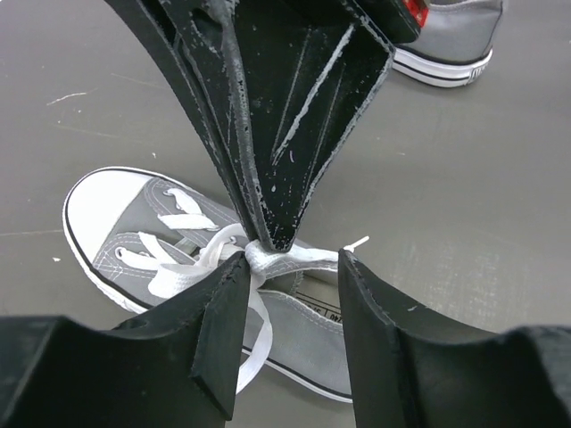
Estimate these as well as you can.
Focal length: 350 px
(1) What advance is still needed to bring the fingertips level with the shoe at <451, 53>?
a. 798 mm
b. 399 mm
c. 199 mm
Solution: c
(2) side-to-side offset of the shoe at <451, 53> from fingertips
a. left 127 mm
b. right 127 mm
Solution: b
